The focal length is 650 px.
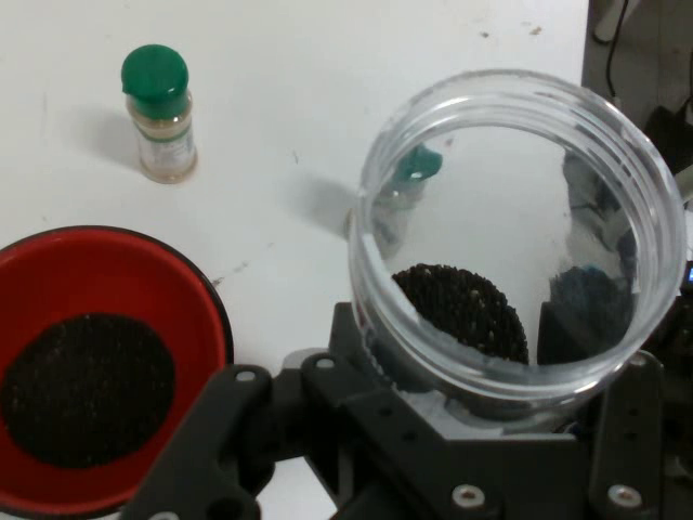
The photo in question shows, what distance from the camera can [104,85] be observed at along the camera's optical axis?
0.48 metres

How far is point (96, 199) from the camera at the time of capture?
444 mm

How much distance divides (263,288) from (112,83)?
0.620 feet

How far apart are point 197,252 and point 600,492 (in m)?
0.37

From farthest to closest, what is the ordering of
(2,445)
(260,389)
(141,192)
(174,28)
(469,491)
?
(174,28), (141,192), (2,445), (260,389), (469,491)

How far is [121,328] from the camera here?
0.41m

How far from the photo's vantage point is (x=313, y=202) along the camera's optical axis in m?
0.47

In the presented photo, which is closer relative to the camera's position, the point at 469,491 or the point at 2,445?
the point at 469,491

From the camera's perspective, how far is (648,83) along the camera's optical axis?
130.3 centimetres

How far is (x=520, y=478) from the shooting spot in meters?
0.11

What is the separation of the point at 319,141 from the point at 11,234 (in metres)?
0.22

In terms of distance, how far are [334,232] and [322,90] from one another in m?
0.12

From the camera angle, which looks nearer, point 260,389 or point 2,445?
point 260,389

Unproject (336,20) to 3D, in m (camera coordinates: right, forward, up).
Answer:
(-0.009, 0.531, 0.193)

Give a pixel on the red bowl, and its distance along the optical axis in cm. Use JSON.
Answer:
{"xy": [99, 359], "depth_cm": 39.2}

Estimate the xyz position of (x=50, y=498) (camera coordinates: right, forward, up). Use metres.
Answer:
(-0.149, 0.332, -0.121)

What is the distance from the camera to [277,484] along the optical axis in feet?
1.31

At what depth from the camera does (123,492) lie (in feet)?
1.08

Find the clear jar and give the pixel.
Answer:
(509, 239)
